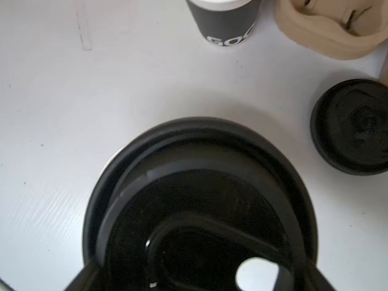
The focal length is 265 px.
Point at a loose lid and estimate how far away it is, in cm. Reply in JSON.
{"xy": [361, 127], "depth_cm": 24.6}
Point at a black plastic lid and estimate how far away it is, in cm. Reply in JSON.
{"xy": [201, 214], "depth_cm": 8.4}
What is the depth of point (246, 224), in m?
0.085
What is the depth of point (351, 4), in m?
0.273
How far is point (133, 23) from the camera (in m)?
0.331
